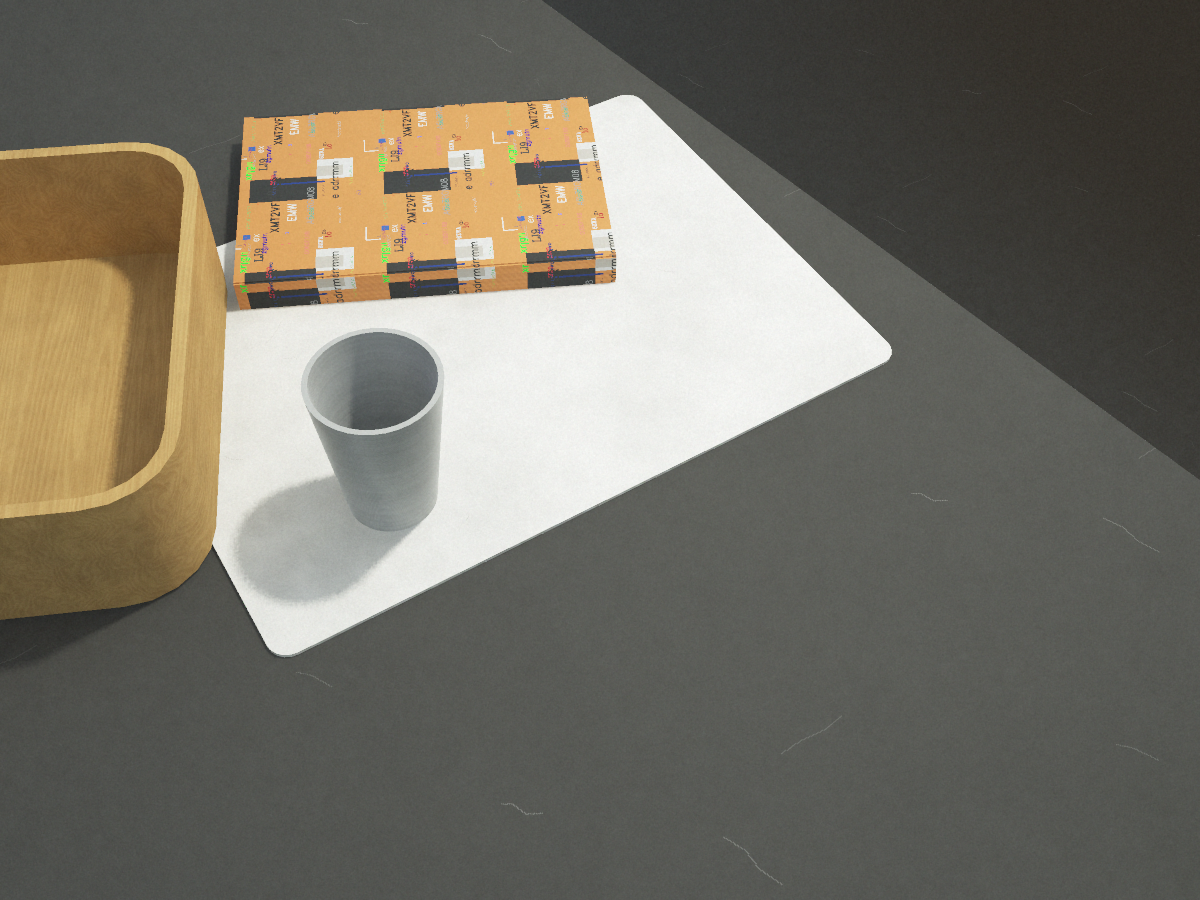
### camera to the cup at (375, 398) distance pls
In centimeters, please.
Around 70.2 cm.

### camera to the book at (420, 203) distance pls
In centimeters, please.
Around 83.7 cm.

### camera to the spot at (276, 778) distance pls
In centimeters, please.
Around 62.5 cm.

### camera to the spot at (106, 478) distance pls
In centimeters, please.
Around 72.4 cm.

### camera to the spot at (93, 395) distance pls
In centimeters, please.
Around 76.0 cm.

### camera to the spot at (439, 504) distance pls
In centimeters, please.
Around 72.1 cm.

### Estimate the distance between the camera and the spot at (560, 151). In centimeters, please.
Around 87.1 cm.

